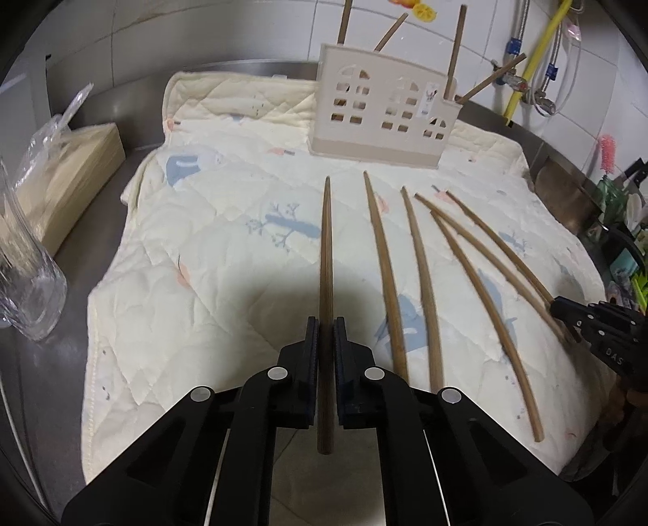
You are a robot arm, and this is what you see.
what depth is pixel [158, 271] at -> Pixel [158, 271] sits about 15 centimeters away.
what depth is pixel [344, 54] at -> Pixel [344, 54] sits about 19 centimeters away.
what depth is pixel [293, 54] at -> Pixel [293, 54] sits about 28 centimeters away.
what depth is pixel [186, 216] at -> Pixel [186, 216] sits about 19 centimeters away.
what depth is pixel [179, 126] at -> Pixel [179, 126] sits about 27 centimeters away.
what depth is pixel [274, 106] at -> Pixel [274, 106] sits about 30 centimeters away.
